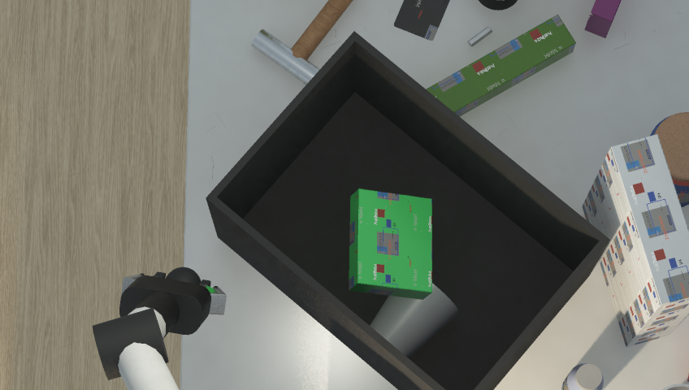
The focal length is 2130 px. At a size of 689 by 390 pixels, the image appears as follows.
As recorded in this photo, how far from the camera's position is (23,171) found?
3.277m

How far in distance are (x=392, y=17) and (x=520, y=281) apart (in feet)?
1.226

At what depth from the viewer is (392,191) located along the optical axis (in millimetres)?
2643

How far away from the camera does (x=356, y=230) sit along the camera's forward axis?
8.217ft

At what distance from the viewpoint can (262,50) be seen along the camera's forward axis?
2.667m

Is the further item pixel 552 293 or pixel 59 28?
pixel 59 28

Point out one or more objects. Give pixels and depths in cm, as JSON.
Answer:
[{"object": "cup", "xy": [413, 319], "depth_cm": 253.1}, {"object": "box", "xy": [504, 67], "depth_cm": 263.9}]

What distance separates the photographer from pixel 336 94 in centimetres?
258.8

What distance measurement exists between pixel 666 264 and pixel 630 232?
68mm

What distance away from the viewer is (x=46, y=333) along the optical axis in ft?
10.567

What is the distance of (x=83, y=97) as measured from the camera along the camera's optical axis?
330.3cm

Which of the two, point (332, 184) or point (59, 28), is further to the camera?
point (59, 28)

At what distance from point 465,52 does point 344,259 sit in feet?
1.007

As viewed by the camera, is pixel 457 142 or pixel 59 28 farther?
pixel 59 28

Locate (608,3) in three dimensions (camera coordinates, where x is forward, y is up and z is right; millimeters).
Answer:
(2626, 236, 326)

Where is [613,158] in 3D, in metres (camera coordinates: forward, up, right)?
(2.348, 0.040, 0.297)

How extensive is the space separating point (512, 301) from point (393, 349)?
0.280 metres

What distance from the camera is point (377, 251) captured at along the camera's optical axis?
2.496 metres
